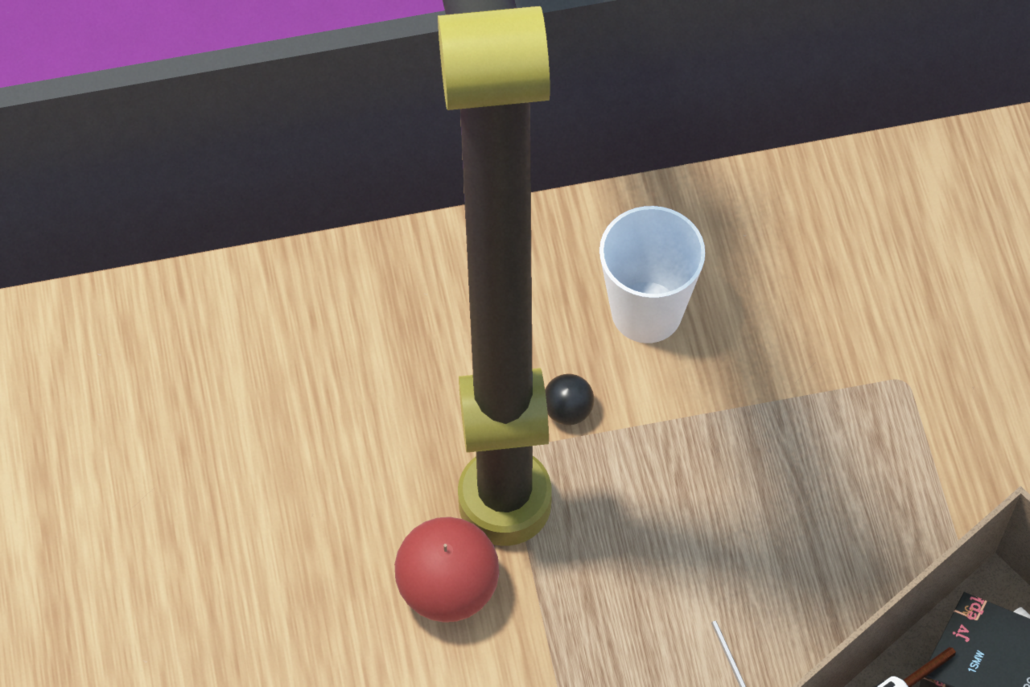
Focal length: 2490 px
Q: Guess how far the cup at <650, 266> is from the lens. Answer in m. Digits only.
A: 2.12
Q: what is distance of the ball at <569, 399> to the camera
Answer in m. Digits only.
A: 2.04
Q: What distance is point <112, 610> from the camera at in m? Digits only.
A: 2.00
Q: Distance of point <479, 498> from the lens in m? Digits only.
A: 2.01
